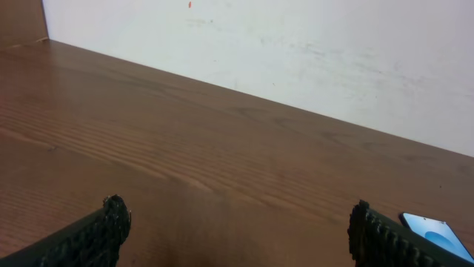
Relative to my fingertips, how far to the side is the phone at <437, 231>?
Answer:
Something like 29.1 centimetres right.
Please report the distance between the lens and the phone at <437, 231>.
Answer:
Maybe 34.8 centimetres.
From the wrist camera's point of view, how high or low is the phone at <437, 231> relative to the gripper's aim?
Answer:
Roughly 20.9 centimetres down.
